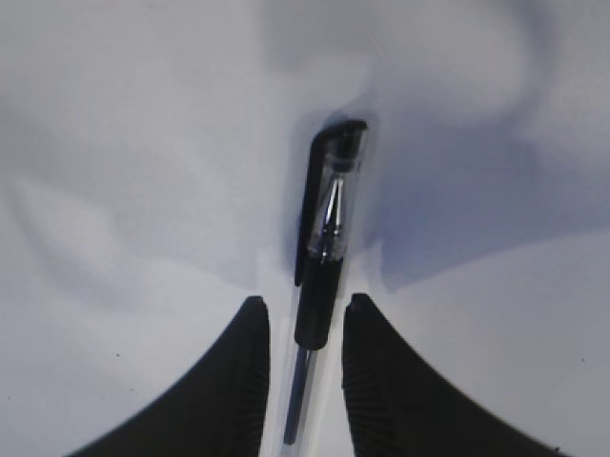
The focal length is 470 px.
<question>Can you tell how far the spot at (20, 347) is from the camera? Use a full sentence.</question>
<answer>In this image, the depth of the spot at (20, 347) is roughly 17.7 centimeters.</answer>
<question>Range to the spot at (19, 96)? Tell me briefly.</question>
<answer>The spot at (19, 96) is at a depth of 13.0 centimeters.</answer>
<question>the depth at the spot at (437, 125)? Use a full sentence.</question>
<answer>In this image, the depth of the spot at (437, 125) is roughly 11.2 centimeters.</answer>
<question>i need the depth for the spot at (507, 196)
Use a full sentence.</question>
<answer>By my estimate, the spot at (507, 196) is 11.6 centimeters from the camera.</answer>
